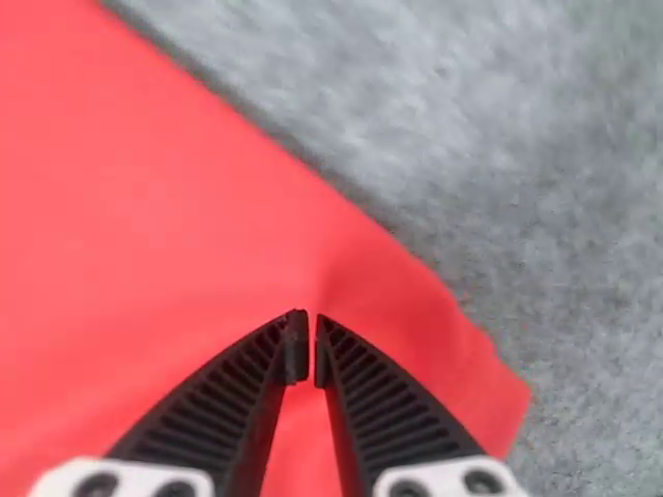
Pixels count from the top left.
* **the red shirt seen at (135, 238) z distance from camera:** 133 mm.
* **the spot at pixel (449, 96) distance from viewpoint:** 137 mm.
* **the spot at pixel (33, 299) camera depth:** 132 mm.
